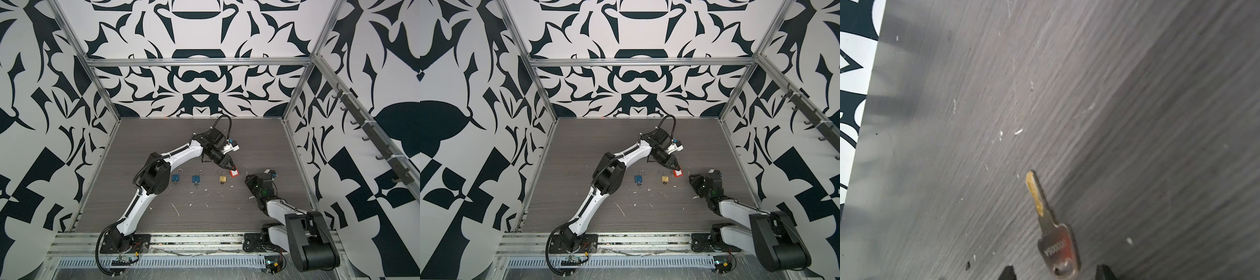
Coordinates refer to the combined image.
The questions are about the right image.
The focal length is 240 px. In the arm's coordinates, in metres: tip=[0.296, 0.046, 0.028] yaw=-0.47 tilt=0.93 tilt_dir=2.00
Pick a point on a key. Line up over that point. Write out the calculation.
Key: at (1058, 250)
Going straight down, the gripper lands at: (1081, 264)
Gap right in the picture ≈ -0.014 m
Gap up in the picture ≈ 0.003 m
Picture right, in the arm's axes = (cos(yaw), sin(yaw)) = (cos(-0.47), sin(-0.47)) = (0.892, -0.453)
Picture up, in the arm's axes = (-sin(yaw), cos(yaw)) = (0.453, 0.892)
Move = gap right * picture right + gap up * picture up = -0.014 * (0.892, -0.453) + 0.003 * (0.453, 0.892) = (-0.011, 0.009) m
New position = tip + move = (0.296, 0.046) + (-0.011, 0.009) = (0.285, 0.055) m
Length of the move = sqrt((-0.011)^2 + 0.009^2) = 0.014 m
Lined up before moving (within 0.02 m)? 0.014 < 0.02, so yes
